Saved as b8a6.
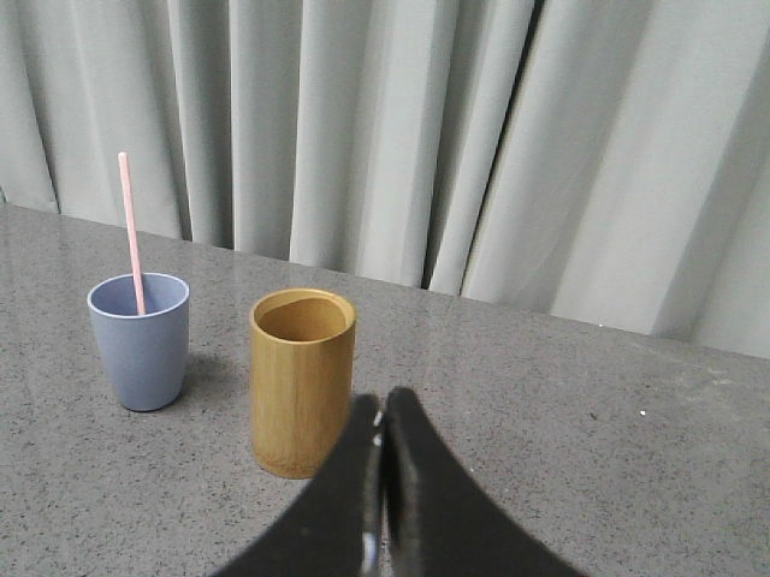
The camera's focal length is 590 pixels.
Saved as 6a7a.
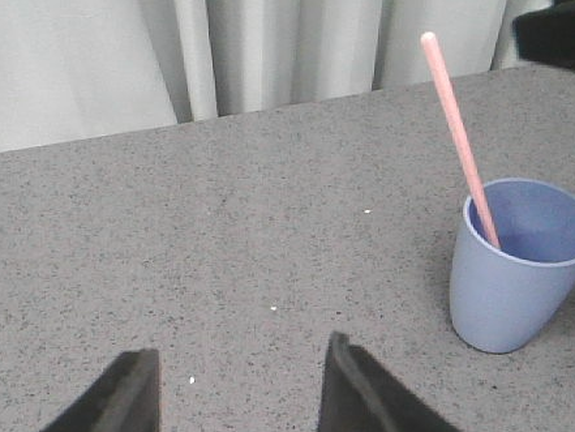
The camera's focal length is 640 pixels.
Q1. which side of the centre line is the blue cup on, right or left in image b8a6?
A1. left

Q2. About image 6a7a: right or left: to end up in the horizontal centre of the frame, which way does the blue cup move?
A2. left

